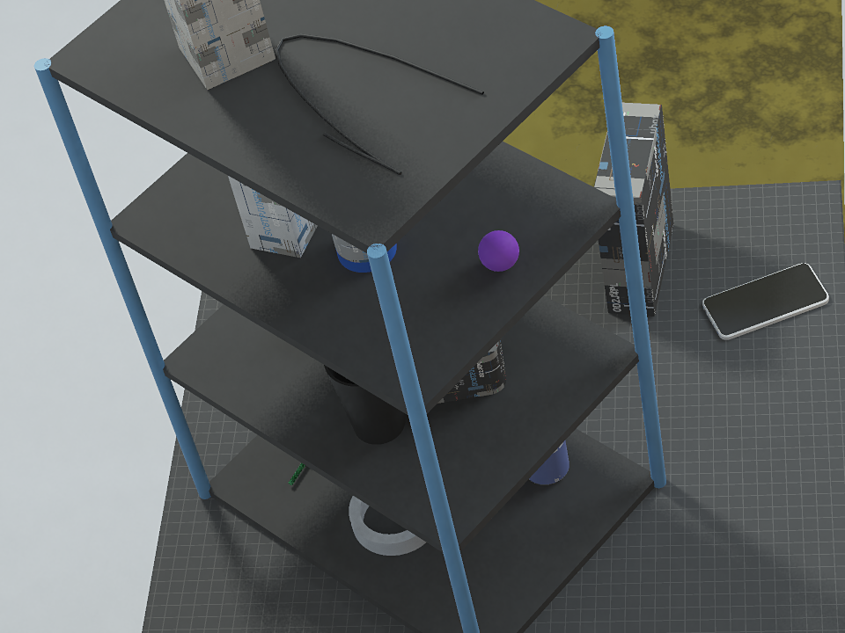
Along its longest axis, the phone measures 0.14 meters.
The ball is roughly 0.04 meters across.
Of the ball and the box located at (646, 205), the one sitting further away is the box.
